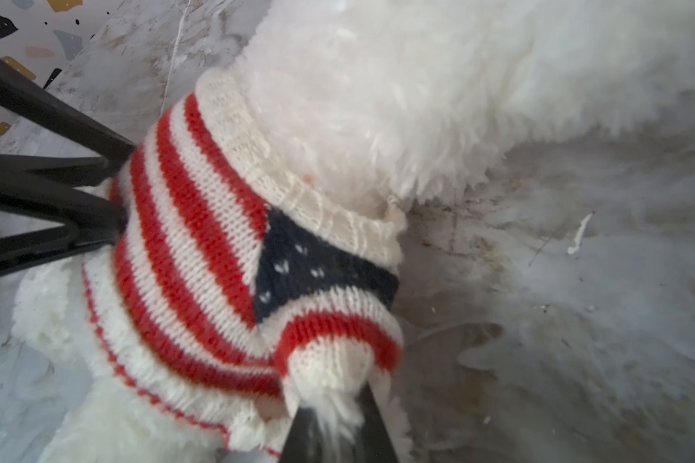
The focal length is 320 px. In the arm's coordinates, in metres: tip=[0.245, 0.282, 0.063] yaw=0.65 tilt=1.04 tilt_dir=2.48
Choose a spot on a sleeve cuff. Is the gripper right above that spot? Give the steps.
Sleeve cuff: pixel (332, 360)
Where the gripper would land: (333, 390)
Error right in the image ~ 0.010 m
Error up in the image ~ 0.005 m
Image right, in the arm's axes = (cos(yaw), sin(yaw)) = (cos(0.65), sin(0.65)) = (0.796, 0.605)
Image up, in the arm's axes = (-sin(yaw), cos(yaw)) = (-0.605, 0.796)
Move = error right * image right + error up * image up = 0.010 * (0.796, 0.605) + 0.005 * (-0.605, 0.796) = (0.005, 0.010) m
New position = tip + move = (0.245, 0.282) + (0.005, 0.010) = (0.250, 0.292) m
Length of the move = sqrt(0.005**2 + 0.010**2) = 0.011 m
Lined up (within 0.02 m)? 0.011 < 0.02, so yes
